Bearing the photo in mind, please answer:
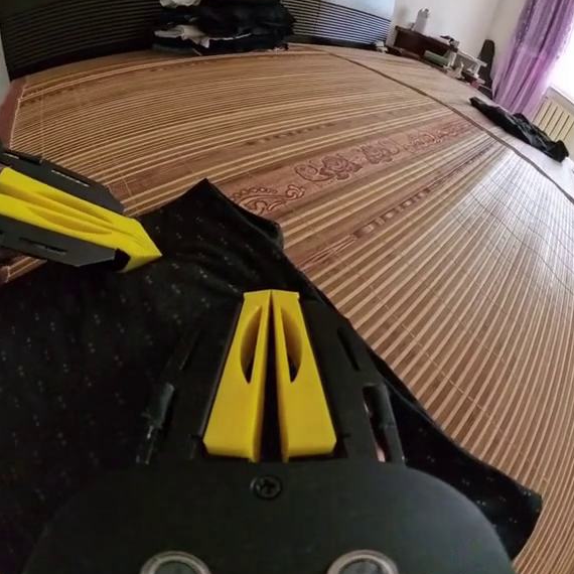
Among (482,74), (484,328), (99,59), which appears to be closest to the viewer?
(484,328)

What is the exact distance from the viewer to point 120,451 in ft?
0.444

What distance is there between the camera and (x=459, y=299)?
274 millimetres

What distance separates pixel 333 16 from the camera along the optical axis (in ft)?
3.903

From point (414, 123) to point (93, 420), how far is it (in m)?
0.725

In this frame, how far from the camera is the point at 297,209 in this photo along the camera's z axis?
1.000ft

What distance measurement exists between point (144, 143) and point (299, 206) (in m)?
0.243

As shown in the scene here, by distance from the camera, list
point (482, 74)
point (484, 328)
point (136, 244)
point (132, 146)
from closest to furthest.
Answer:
point (136, 244) → point (484, 328) → point (132, 146) → point (482, 74)

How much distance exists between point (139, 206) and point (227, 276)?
0.142 metres

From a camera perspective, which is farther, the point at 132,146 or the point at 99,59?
the point at 99,59

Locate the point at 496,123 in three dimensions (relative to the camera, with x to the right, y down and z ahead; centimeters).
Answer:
(80.1, -57.9, 77.9)

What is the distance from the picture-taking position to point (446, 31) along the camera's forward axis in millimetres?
1906

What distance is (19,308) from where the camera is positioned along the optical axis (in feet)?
0.543

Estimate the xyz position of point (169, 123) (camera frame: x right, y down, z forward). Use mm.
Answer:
(-183, -255, 373)

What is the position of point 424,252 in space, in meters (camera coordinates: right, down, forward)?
(0.158, -0.037, 0.304)

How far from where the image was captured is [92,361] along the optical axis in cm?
16.0

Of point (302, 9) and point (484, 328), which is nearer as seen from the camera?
point (484, 328)

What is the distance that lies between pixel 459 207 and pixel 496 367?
0.244 meters

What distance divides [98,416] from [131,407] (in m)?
0.023

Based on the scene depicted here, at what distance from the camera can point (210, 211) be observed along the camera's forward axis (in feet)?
0.833

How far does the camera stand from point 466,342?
0.245 meters

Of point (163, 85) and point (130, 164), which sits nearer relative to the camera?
point (130, 164)

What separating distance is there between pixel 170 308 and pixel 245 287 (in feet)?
0.192
